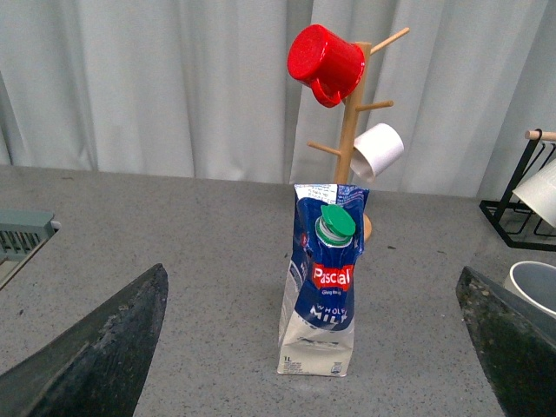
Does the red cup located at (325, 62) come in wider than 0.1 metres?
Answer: nope
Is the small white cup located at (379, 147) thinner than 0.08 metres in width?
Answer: yep
